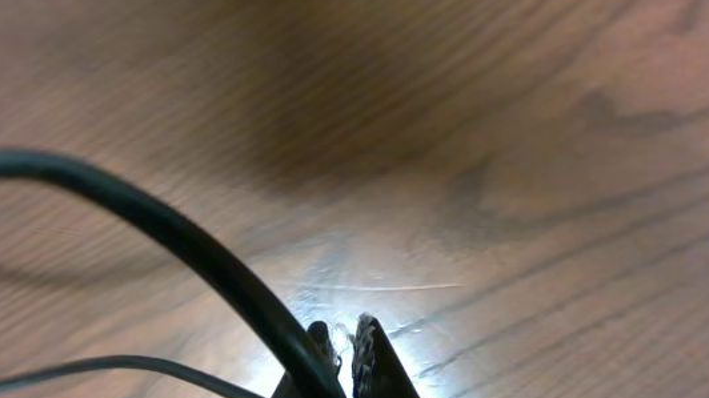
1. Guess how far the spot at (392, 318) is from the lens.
0.19 m
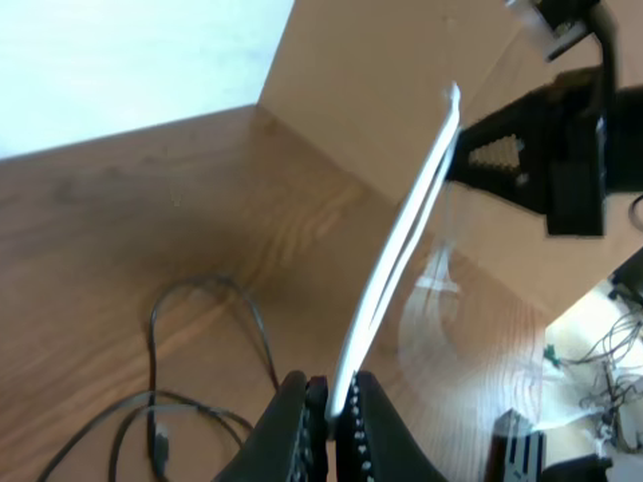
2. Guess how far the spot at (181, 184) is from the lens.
0.69 m
